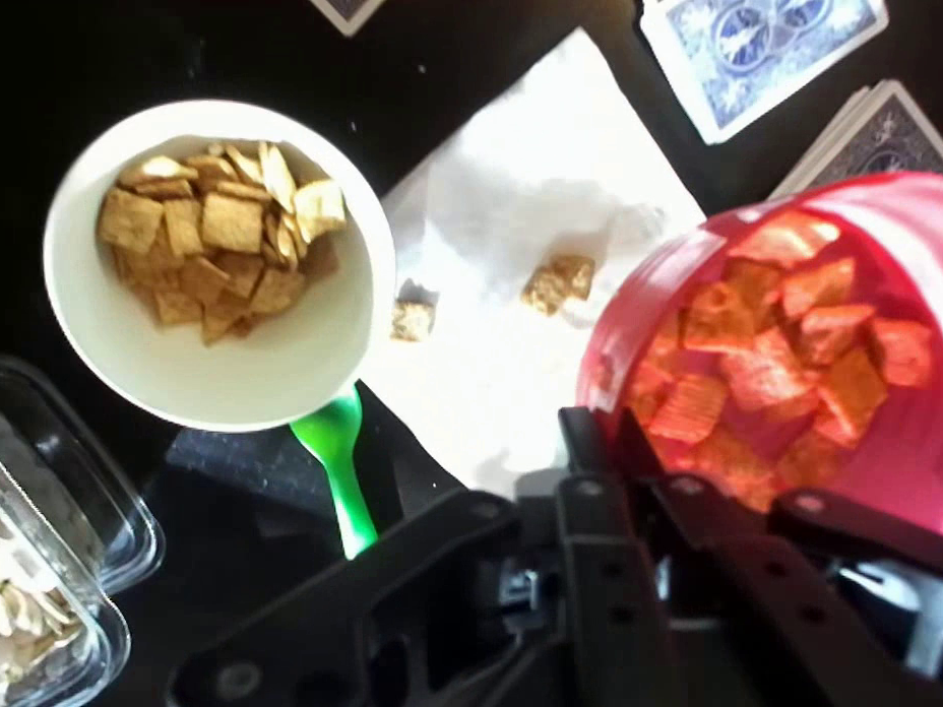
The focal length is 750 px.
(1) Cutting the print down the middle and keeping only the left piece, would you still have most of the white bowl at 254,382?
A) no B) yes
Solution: B)
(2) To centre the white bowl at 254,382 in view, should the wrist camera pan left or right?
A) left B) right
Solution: A)
